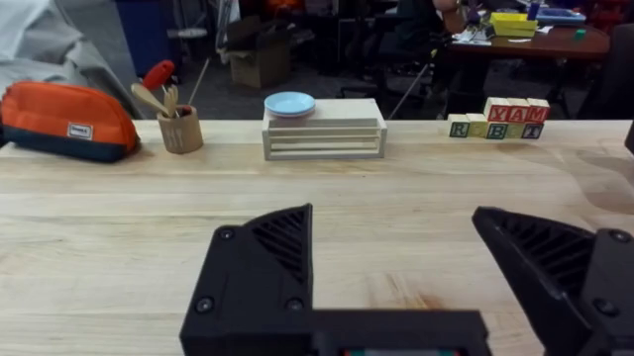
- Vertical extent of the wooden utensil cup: 2.3 in
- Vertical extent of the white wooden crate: 2.1 in
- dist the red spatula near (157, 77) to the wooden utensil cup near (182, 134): 4.1 in
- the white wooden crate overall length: 7.2 in
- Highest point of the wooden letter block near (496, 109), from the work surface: 2.4 in
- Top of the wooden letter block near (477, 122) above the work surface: 1.2 in
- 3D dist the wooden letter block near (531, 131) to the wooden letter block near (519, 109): 2.0 in
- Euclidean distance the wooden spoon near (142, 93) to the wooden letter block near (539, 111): 24.5 in
